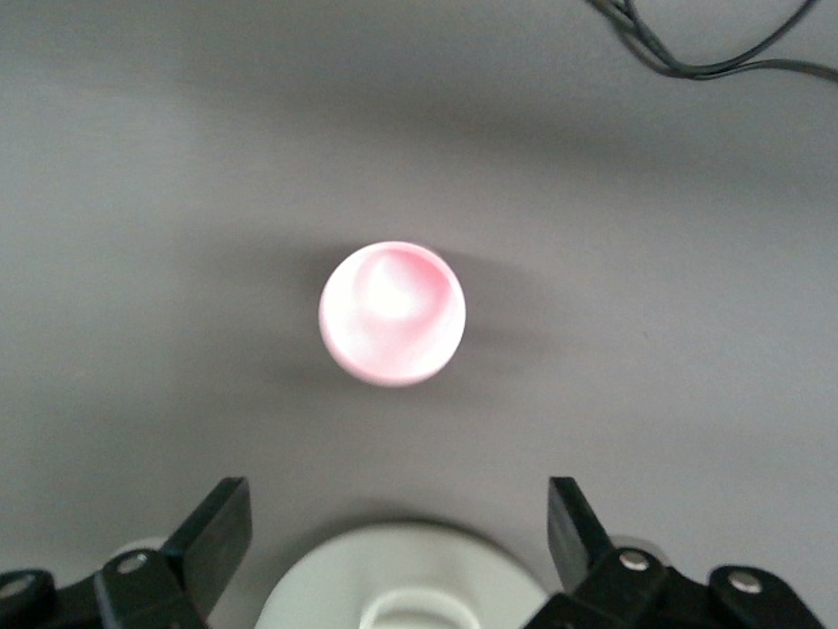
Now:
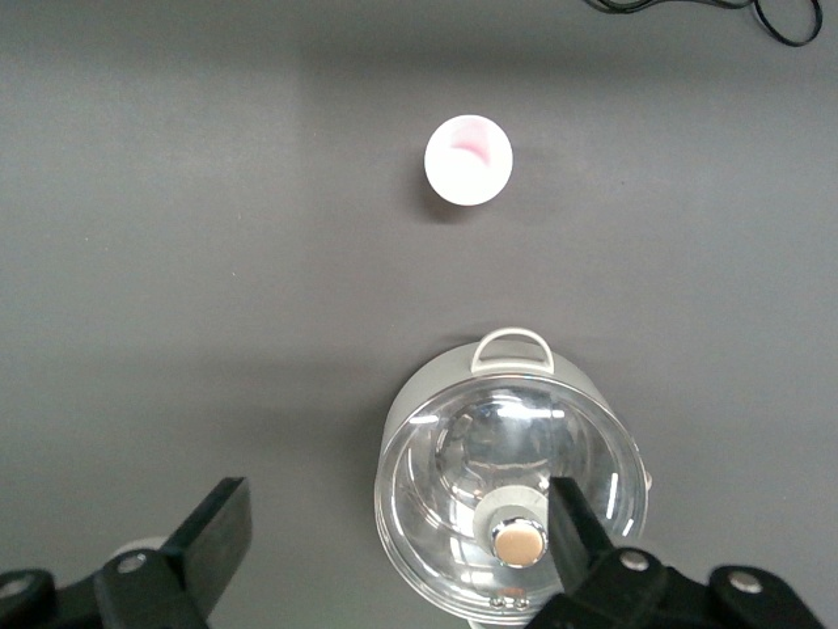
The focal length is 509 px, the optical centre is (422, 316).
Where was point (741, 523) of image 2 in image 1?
out of view
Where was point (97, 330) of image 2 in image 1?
out of view
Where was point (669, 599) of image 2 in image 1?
on the gripper
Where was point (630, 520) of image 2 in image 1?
out of view
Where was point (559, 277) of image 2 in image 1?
[530, 449]
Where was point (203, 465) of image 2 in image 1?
hidden
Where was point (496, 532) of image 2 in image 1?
out of view
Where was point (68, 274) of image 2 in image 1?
out of view
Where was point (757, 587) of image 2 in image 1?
on the gripper
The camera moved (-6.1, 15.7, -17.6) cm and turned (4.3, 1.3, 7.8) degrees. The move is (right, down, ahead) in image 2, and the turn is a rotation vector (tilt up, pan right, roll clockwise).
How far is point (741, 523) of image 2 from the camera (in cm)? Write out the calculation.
Same point in image 1: out of view, so can't triangulate
Estimated depth ≈ 59.1 cm
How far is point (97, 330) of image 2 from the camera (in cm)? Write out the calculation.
Same point in image 1: out of view, so can't triangulate
Estimated depth ≈ 56.2 cm
